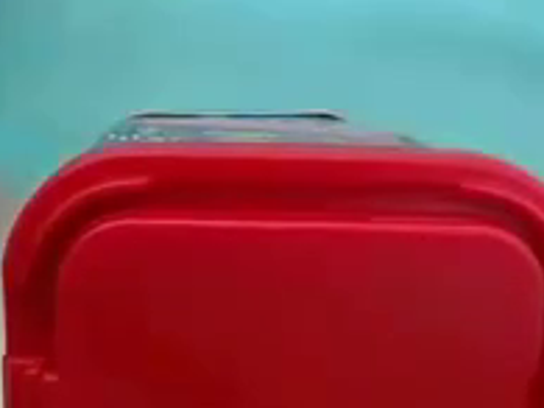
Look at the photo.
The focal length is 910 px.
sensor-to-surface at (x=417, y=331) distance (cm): 7.5
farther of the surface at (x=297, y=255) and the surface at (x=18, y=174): surface at (x=18, y=174)
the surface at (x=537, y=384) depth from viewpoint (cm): 7.7
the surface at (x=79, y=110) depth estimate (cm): 30.7
